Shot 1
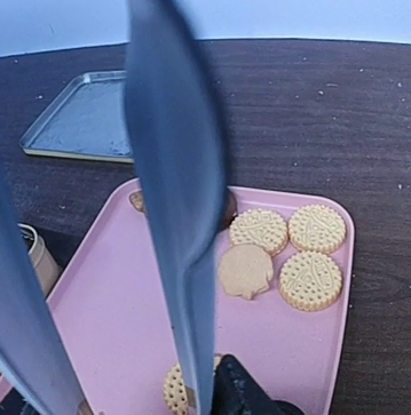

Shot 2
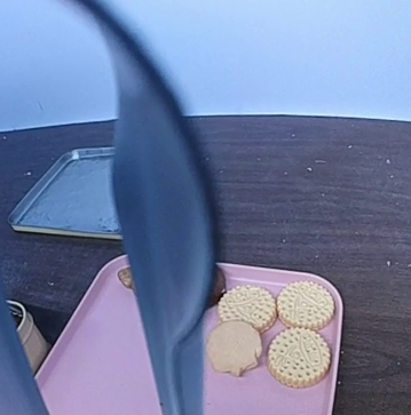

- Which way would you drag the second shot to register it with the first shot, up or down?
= up
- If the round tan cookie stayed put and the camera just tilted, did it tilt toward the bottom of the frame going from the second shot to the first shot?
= yes
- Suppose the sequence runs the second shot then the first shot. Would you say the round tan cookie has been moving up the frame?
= yes
